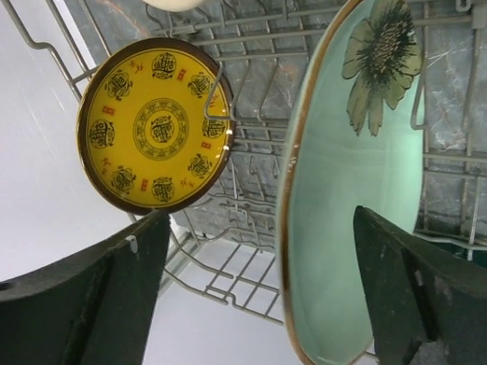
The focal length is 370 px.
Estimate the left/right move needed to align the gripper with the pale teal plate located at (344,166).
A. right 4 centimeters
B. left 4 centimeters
A.

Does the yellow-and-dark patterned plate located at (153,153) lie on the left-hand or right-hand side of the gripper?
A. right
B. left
B.

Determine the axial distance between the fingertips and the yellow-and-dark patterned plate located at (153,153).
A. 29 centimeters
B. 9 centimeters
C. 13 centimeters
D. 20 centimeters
C.

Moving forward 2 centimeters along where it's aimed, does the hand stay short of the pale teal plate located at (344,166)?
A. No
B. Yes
B.

